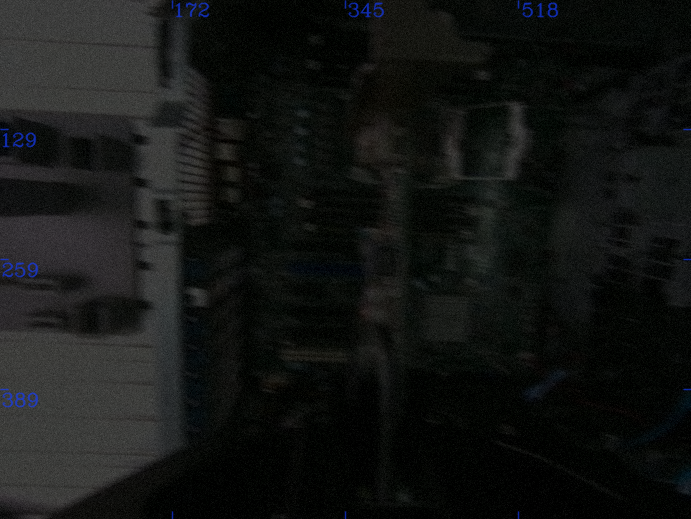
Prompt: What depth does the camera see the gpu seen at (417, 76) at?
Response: approx. 90 mm

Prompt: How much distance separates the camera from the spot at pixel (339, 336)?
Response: approx. 406 mm

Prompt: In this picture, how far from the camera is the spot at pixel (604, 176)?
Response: approx. 404 mm

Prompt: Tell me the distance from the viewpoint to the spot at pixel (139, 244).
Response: approx. 412 mm

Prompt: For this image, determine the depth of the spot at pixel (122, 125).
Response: approx. 391 mm

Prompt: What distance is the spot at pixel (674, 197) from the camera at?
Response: approx. 316 mm

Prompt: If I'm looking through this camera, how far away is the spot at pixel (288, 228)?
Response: approx. 392 mm

